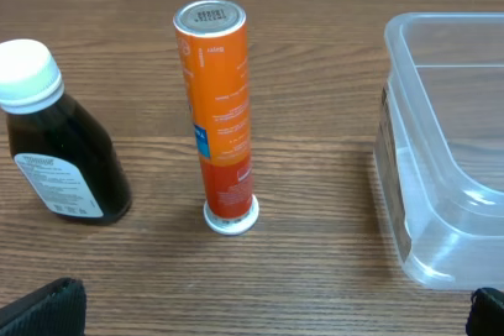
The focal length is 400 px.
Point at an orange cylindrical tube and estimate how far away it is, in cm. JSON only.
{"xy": [209, 21], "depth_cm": 14.9}
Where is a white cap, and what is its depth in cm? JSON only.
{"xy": [17, 68], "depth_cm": 16.8}
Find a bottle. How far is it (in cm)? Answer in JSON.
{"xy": [64, 157], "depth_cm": 20.0}
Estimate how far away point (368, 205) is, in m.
0.260
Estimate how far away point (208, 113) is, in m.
0.172
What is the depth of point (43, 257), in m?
0.232
